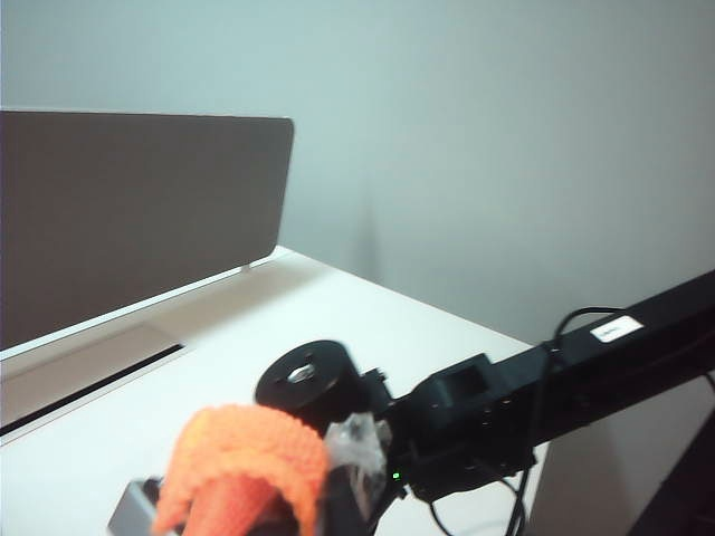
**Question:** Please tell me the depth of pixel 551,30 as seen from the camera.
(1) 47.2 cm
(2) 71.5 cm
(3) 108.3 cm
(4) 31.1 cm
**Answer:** 3

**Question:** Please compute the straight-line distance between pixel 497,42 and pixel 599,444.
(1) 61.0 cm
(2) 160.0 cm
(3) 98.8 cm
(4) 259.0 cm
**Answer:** 3

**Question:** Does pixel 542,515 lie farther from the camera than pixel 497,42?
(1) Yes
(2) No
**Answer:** 1

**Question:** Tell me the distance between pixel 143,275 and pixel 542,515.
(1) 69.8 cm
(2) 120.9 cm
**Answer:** 2

